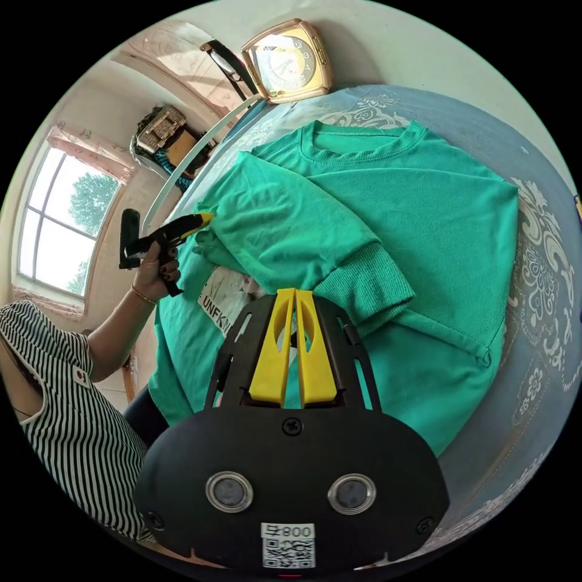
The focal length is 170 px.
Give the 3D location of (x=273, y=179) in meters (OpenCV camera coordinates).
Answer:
(-0.031, -0.213, 0.269)

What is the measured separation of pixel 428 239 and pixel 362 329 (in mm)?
116

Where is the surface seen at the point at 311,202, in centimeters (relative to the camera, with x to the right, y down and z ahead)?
(3.0, -12.5, 20.6)

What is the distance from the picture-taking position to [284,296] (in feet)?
0.368

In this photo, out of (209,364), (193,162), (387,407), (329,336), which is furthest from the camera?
(193,162)

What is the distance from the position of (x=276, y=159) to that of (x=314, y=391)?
41.1 centimetres

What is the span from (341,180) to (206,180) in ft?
1.688

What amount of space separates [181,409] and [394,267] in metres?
0.430

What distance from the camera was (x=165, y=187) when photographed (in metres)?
0.494

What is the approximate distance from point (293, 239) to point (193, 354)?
0.850 ft

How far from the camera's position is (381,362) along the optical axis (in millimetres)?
138

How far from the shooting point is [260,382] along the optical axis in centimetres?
6.4

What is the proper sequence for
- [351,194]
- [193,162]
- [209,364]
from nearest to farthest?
[351,194] < [209,364] < [193,162]

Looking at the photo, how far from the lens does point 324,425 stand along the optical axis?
4.5cm

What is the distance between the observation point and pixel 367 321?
0.150m

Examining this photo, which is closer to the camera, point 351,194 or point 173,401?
point 351,194

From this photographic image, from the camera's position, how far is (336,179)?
0.202 metres

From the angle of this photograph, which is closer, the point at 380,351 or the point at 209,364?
the point at 380,351

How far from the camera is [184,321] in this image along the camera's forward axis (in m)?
0.306

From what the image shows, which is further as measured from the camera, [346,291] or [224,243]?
[224,243]

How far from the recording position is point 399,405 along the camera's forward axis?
118 millimetres

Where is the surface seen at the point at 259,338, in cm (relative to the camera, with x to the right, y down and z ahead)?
(-1.5, 2.1, 8.1)

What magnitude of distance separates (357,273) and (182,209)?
64.3 cm
